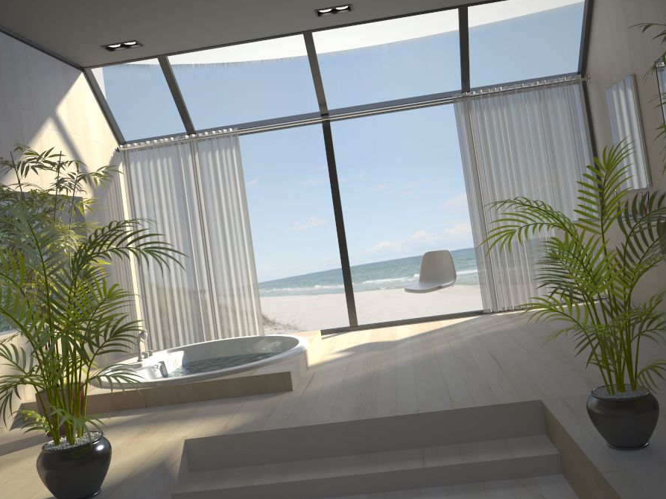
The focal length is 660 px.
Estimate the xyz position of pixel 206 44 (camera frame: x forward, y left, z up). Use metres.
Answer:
(5.70, 1.11, 1.80)

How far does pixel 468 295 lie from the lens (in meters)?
16.4

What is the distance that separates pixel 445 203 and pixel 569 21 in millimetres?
5190

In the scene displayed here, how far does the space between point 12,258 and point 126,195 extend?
3.96 meters

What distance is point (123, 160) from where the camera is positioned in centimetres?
647

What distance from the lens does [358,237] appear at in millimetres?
16640

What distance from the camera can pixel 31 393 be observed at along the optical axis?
4.58m

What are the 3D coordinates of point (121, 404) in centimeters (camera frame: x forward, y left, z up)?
(439, 138, -101)

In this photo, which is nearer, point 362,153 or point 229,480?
point 229,480

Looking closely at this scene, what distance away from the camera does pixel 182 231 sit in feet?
21.1

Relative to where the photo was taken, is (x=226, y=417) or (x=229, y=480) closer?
(x=229, y=480)

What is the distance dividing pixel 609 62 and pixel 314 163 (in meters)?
11.5

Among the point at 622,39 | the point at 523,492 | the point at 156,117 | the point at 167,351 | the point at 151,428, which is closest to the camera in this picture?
the point at 523,492

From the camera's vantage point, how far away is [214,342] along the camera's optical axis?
19.3 feet

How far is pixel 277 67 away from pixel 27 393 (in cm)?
1318

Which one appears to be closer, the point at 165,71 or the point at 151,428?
the point at 151,428

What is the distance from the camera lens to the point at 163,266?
6.46 metres

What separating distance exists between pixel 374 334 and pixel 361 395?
2170 mm

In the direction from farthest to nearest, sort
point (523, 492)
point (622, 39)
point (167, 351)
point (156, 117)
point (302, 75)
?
point (302, 75) → point (156, 117) → point (167, 351) → point (622, 39) → point (523, 492)

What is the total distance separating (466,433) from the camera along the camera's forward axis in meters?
3.37

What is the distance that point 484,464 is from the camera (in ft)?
10.2

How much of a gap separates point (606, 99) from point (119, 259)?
15.1ft

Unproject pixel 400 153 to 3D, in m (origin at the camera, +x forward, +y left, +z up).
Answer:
(16.49, -1.70, 2.41)
